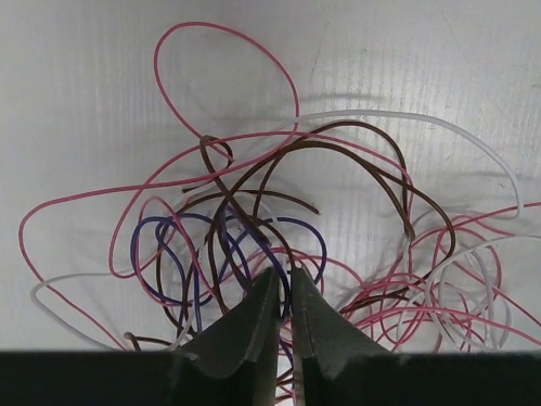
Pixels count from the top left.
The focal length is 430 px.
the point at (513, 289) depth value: 199 millimetres
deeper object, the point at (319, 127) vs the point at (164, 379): The point at (319, 127)
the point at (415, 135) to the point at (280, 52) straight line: 67 millimetres
